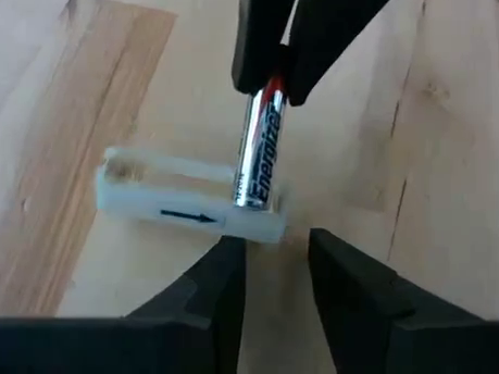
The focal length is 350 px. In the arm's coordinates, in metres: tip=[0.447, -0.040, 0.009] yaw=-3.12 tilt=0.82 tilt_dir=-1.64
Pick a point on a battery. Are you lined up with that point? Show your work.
Battery: at (260, 146)
Going straight down, the gripper lands at: (277, 245)
Gap right in the picture ≈ -0.010 m
Gap up in the picture ≈ 0.015 m
Picture right, in the arm's axes = (cos(yaw), sin(yaw)) = (cos(-3.12), sin(-3.12)) = (-1.000, -0.022)
Picture up, in the arm's axes = (-sin(yaw), cos(yaw)) = (0.022, -1.000)
Move = gap right × picture right + gap up × picture up = -0.010 × (-1.000, -0.022) + 0.015 × (0.022, -1.000) = (0.010, -0.015) m
Target = tip + move = (0.447, -0.040) + (0.010, -0.015) = (0.457, -0.055) m
Length of the move = √(0.010² + (-0.015)²) = 0.018 m
Lined up (within 0.02 m)? 0.018 < 0.02, so yes
